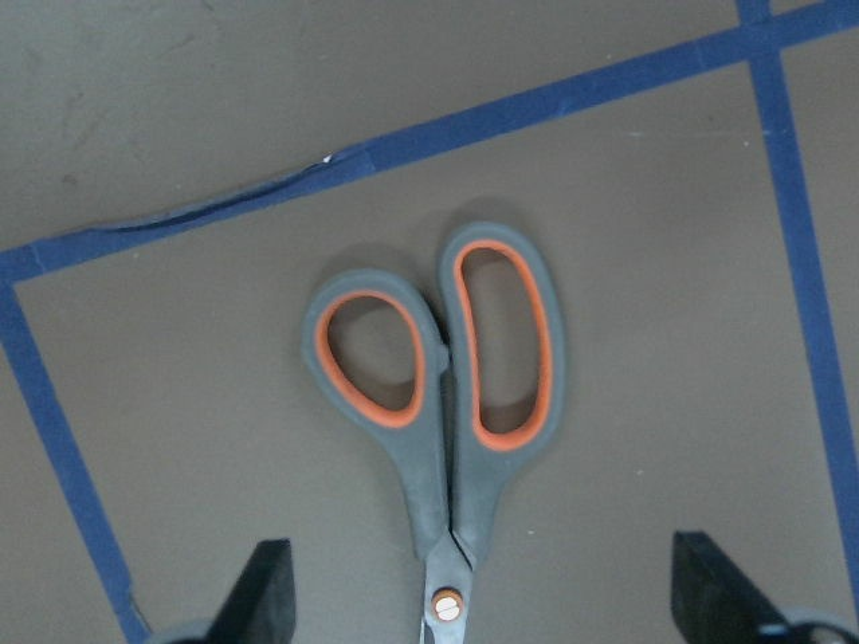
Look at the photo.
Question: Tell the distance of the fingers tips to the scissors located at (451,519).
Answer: 0.04 m

